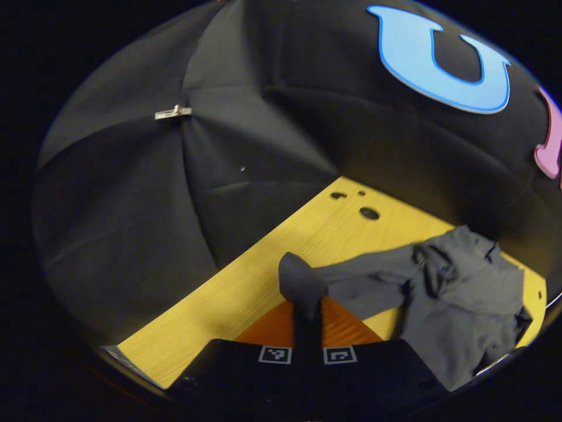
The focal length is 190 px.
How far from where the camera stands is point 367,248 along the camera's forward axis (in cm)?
34.4

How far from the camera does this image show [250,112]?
1.534 ft

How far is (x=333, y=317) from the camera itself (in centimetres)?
10.0

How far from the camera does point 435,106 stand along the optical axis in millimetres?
213

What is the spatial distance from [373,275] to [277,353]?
0.879 ft

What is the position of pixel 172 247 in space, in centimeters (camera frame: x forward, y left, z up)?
(55.1, 37.0, -13.2)

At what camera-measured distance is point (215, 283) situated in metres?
0.281

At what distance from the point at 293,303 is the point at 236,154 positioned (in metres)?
0.502

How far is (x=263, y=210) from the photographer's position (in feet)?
2.060

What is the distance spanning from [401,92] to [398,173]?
23.3cm

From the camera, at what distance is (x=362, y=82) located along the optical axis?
287 mm

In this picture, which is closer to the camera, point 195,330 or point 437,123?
point 195,330

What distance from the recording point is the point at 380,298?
240 millimetres

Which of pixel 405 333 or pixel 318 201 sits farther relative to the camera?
pixel 318 201

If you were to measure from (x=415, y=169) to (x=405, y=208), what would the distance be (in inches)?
6.27

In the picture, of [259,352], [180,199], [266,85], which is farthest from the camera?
[180,199]

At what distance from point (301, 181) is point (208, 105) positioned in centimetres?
39.6

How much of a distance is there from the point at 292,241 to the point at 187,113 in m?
0.484

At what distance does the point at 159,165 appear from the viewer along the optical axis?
441 millimetres

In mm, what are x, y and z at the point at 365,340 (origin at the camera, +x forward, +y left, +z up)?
(68, -41, -78)

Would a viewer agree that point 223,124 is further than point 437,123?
Yes

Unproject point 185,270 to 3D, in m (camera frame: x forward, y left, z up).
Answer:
(0.604, 0.365, -0.242)

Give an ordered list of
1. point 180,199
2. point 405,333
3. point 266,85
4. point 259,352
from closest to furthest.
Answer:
1. point 259,352
2. point 405,333
3. point 266,85
4. point 180,199
